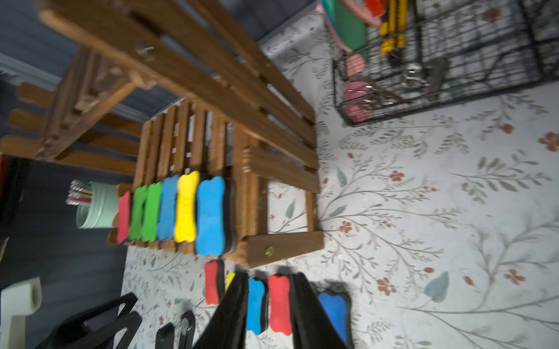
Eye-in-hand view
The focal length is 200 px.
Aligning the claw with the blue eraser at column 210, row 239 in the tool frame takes 58 mm left and 48 mm down.
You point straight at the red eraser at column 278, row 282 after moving 10 mm right and 185 mm down.
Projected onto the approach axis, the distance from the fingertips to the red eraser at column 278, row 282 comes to 132 mm.
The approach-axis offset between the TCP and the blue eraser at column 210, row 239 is 76 mm.
